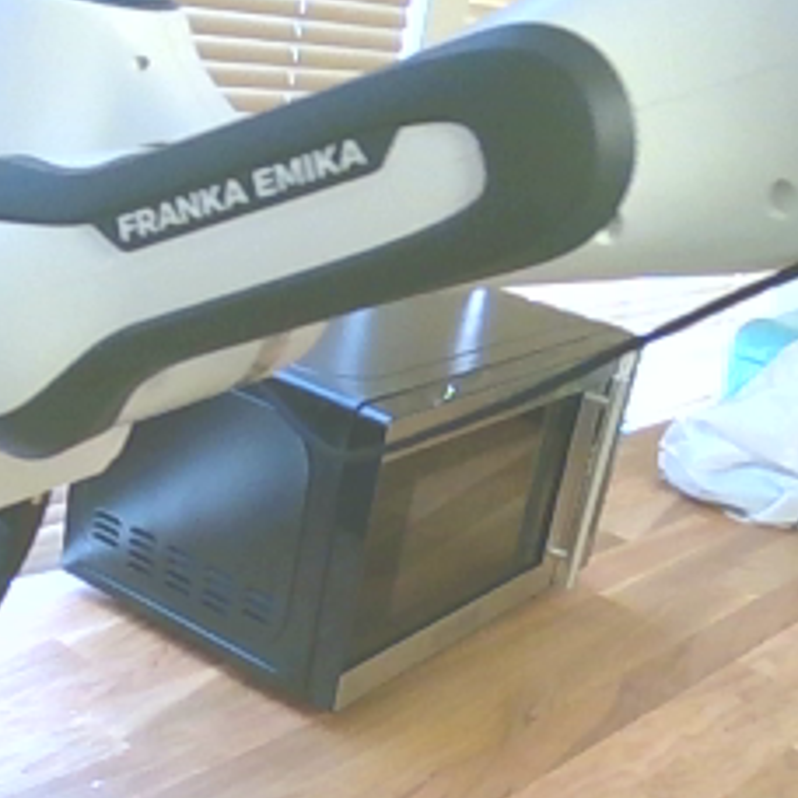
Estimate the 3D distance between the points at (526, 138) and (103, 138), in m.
0.220
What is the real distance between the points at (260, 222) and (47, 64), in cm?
16.5
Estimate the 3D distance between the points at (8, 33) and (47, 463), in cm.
22.3
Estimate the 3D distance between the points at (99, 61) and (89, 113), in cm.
1.9
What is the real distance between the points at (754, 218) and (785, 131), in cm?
2.5
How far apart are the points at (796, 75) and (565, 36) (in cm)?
5.8
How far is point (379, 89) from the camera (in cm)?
36.9
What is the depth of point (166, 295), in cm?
41.1
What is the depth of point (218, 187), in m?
0.393
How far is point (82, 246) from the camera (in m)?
0.418
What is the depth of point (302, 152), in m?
0.380
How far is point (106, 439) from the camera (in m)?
0.707
